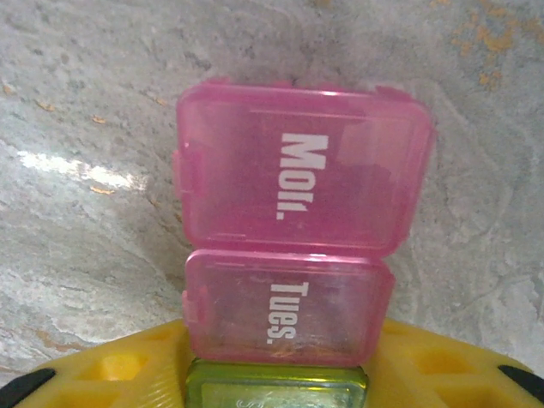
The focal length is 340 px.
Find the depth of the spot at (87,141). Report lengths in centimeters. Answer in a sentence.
The estimated depth of the spot at (87,141) from the camera is 7.4 centimeters.
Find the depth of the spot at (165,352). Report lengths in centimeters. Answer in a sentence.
The estimated depth of the spot at (165,352) from the camera is 7.1 centimeters.
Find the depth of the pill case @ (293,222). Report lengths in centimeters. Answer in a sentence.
The estimated depth of the pill case @ (293,222) from the camera is 6.3 centimeters.
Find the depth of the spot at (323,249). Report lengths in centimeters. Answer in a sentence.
The estimated depth of the spot at (323,249) from the camera is 6.5 centimeters.
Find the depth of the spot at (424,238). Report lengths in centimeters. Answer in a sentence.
The estimated depth of the spot at (424,238) from the camera is 8.5 centimeters.
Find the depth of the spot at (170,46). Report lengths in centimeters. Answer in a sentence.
The estimated depth of the spot at (170,46) from the camera is 6.6 centimeters.
